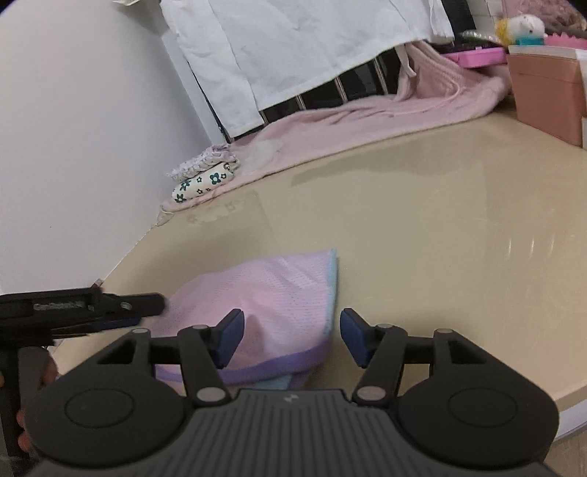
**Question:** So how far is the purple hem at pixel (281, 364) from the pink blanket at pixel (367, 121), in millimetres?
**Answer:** approximately 651 millimetres

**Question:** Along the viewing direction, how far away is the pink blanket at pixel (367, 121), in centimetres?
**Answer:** approximately 62.5 centimetres

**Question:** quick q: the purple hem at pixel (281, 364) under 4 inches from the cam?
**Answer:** no

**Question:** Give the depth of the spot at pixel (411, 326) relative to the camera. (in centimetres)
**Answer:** approximately 16.0 centimetres

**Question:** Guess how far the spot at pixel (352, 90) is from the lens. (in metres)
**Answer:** approximately 0.747 metres

